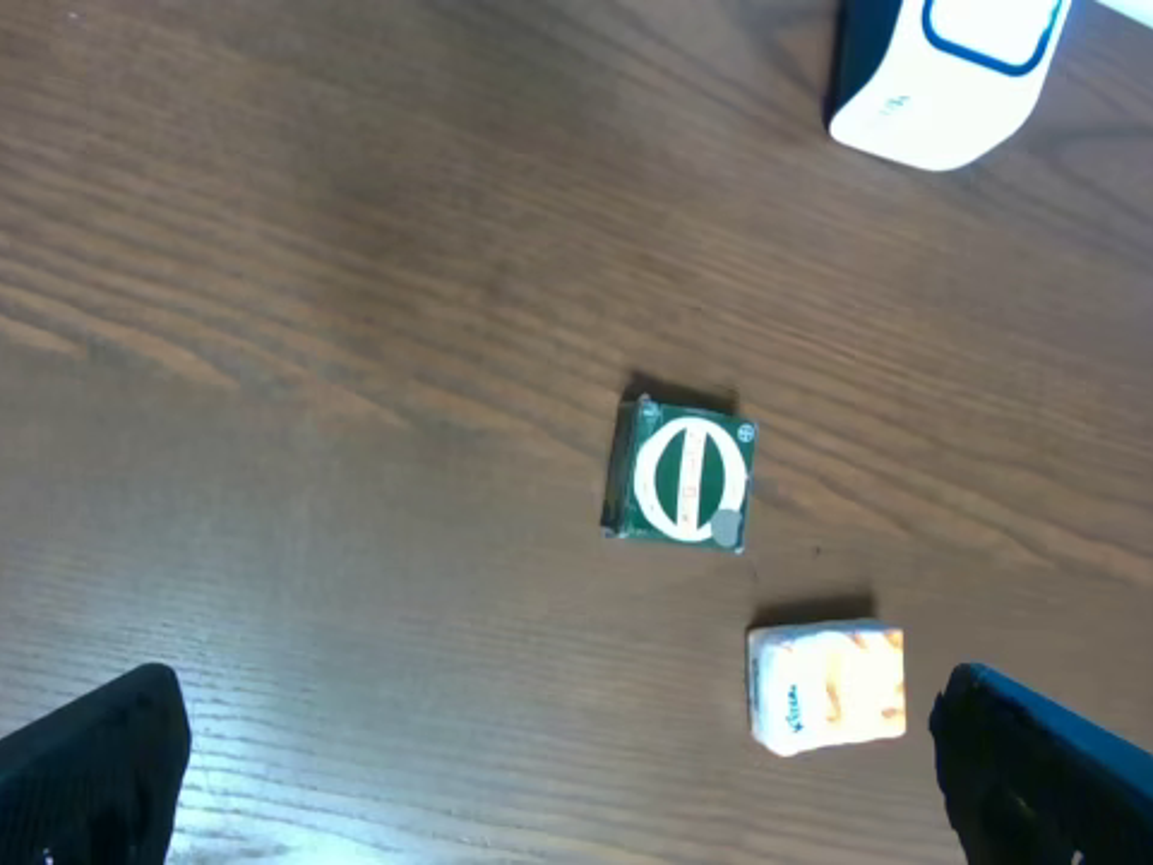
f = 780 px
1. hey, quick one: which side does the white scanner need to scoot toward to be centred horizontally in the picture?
left
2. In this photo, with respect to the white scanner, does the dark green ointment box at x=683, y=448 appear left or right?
left
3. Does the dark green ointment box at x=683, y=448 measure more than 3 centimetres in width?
yep
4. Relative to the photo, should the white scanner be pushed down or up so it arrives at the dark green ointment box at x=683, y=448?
down
